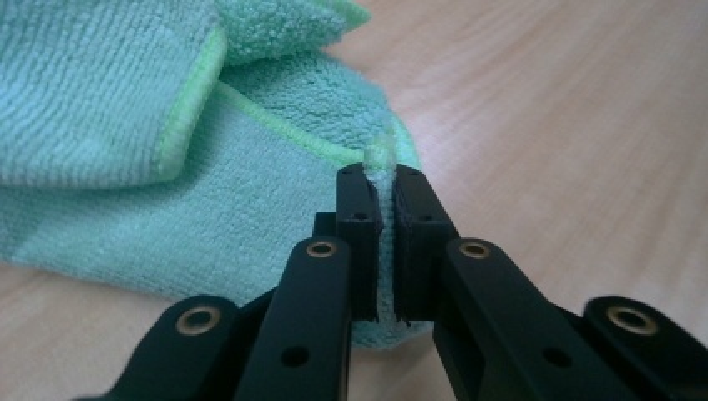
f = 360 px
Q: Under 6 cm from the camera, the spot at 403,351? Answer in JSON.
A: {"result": false}
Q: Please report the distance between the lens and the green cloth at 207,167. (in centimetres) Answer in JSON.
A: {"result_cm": 10.6}
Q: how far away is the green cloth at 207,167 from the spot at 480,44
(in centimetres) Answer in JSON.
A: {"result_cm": 12.2}
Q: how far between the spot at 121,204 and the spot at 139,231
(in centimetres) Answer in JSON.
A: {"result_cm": 0.9}
